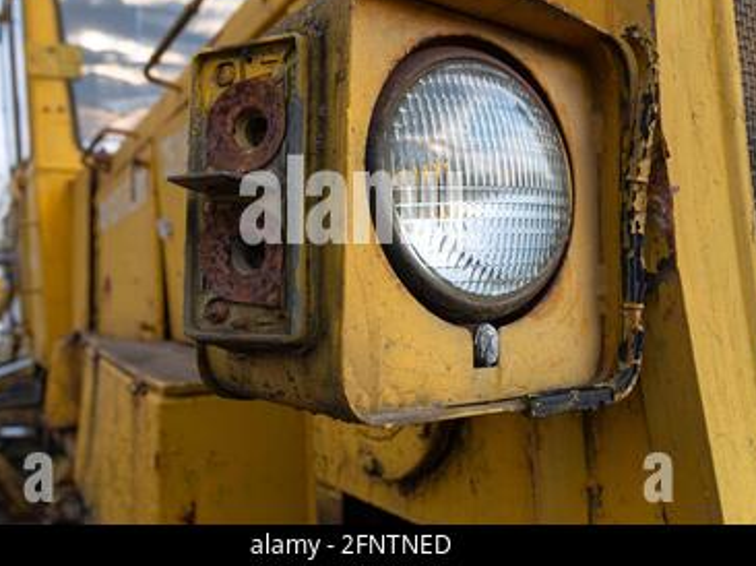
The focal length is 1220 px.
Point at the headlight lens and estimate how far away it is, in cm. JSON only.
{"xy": [471, 182], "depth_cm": 76.2}
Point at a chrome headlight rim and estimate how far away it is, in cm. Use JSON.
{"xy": [405, 253], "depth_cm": 74.4}
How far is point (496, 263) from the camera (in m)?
0.77
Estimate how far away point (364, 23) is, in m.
0.74
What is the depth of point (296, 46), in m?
0.74
